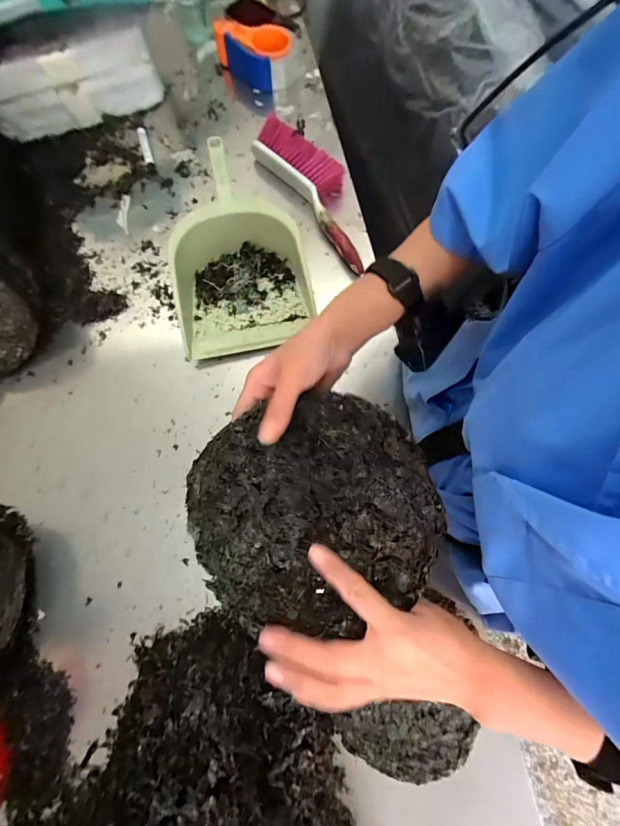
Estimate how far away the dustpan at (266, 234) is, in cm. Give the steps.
Edge pixels: (213, 136), (254, 351)
Real size parallel to the image plane ≈ 36.2 cm
Apparent size = √((254 − 213)² + (351 − 136)²) = 219 px
Focal length ≈ 380 px
Distance = focal length × real size / apparent size = 380 × 36.2 / 219 = 62.8 cm
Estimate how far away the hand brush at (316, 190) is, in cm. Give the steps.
Edge pixels: (254, 139), (364, 270)
Real size parallel to the image plane ≈ 30.9 cm
Apparent size = √((364 − 254)² + (270 − 139)²) = 171 px
Distance = focal length × real size / apparent size = 380 × 30.9 / 171 = 68.7 cm
